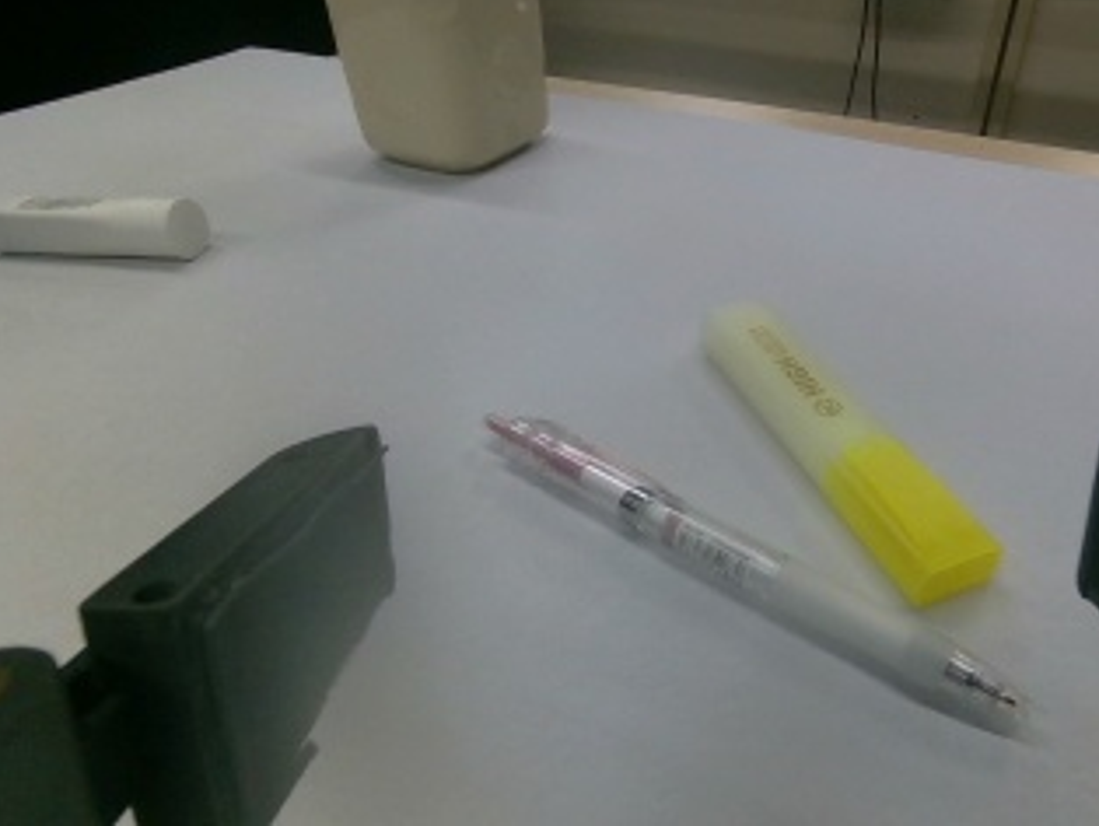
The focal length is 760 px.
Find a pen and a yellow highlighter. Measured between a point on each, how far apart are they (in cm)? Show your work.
Pen: pixel (880, 638), depth ~ 15.7 cm
Yellow highlighter: pixel (929, 544), depth ~ 16.8 cm
Gap in the image plane ~ 2.2 cm
Depth gap = 16.8 - 15.7 = 1.1 cm
Straight-line distance = sqrt(gap in the image plane**2 + depth gap**2) = sqrt(2.2**2 + 1.1**2) = 2.5 cm
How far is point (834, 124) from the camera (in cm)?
50.4
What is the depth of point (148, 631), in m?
0.056
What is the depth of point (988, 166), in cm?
38.1
